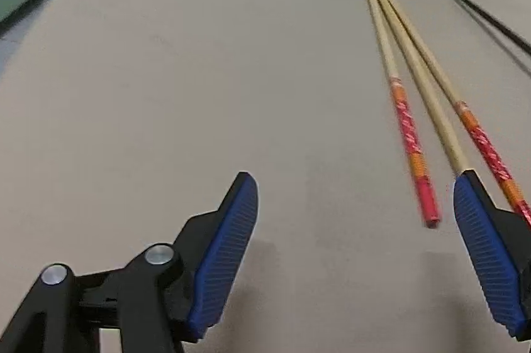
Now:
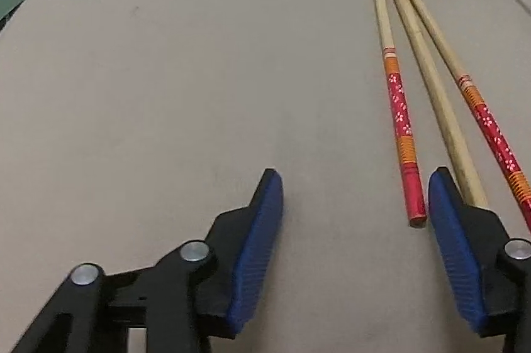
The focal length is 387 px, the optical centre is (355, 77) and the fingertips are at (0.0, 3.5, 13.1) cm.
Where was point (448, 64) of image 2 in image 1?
[445, 92]
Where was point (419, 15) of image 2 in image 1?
[417, 48]
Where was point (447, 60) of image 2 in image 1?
[444, 88]
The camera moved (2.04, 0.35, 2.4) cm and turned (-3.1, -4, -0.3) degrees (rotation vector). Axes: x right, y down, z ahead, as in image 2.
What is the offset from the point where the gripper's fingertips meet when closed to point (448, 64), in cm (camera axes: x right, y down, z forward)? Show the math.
Same point in image 1: (445, 92)
Lens distortion: small
Without the rotation = (445, 92) rotated by (3.1, 4, 0.3) degrees = (474, 72)
Parallax in x = 474 − 448 = 26 px
Pixels from centre = 474 − 355 = 119 px
Depth = (focal length × move right − pixels from centre × move ahead) ÷ parallax = (387 × 2.04 − 119 × 2.4) ÷ 26 = (789.48 − 285.6) ÷ 26 = 503.88 ÷ 26 = 19.4 cm
Right of the camera = (x − centre x) × depth ÷ focal length = (448 − 355) × 19.4 ÷ 387 = 4.7 cm
Down from the camera = (y − centre y) × depth ÷ focal length = (64 − 77) × 19.4 ÷ 387 = -0.7 cm
Offset = (right, down, depth) − fingertips = (4.7, -0.7, 19.4) − (0.0, 3.5, 13.1) = (4.7, -4.2, 6.3) cm
Between the fingers? no
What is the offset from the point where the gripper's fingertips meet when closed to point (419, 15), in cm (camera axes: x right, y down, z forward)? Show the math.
Same point in image 1: (417, 48)
Lens distortion: small
Without the rotation = (417, 48) rotated by (3.1, 4, 0.3) degrees = (446, 27)
Parallax in x = 446 − 419 = 27 px
Pixels from centre = 446 − 355 = 91 px
Depth = (focal length × move right − pixels from centre × move ahead) ÷ parallax = (387 × 2.04 − 91 × 2.4) ÷ 27 = (789.48 − 218.4) ÷ 27 = 571.08 ÷ 27 = 21.2 cm
Right of the camera = (x − centre x) × depth ÷ focal length = (419 − 355) × 21.2 ÷ 387 = 3.5 cm
Down from the camera = (y − centre y) × depth ÷ focal length = (15 − 77) × 21.2 ÷ 387 = -3.4 cm
Offset = (right, down, depth) − fingertips = (3.5, -3.4, 21.2) − (0.0, 3.5, 13.1) = (3.5, -6.9, 8.1) cm
Between the fingers? no
